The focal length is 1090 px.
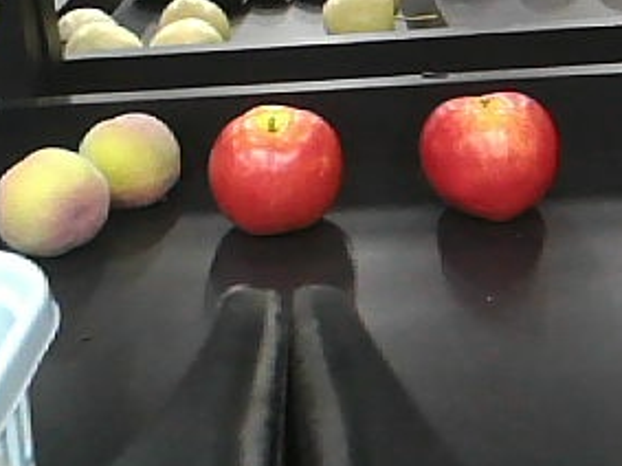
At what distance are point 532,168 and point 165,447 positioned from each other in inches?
27.59

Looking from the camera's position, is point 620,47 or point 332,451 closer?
point 332,451

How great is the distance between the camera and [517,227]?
789mm

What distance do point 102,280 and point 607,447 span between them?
0.362 metres

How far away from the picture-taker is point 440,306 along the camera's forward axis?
69.9cm

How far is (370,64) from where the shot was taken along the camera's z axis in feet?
3.212

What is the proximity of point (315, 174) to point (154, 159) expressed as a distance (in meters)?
0.144

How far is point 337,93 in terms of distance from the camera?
2.870ft

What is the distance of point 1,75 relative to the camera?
3.020 ft

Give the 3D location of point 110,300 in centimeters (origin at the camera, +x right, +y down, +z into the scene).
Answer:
(-13.5, 4.5, 74.0)

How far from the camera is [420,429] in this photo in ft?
0.298

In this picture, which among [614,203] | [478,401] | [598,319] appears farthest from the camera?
[614,203]

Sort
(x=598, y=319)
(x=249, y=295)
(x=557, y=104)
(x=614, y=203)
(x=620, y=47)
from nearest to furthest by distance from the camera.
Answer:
(x=249, y=295) < (x=598, y=319) < (x=614, y=203) < (x=557, y=104) < (x=620, y=47)

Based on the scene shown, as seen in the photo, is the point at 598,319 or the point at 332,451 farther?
the point at 598,319

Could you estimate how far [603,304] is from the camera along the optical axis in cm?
68.6

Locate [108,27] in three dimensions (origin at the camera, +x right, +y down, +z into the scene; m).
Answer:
(-0.200, -0.201, 1.050)

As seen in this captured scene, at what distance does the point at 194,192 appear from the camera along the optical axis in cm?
88.4

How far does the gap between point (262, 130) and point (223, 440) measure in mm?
694

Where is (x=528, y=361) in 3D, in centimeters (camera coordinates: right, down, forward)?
(12.3, 7.2, 63.7)

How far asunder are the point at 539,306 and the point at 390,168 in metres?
0.239

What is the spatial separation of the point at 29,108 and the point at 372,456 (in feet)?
2.804

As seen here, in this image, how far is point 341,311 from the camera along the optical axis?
0.111 meters
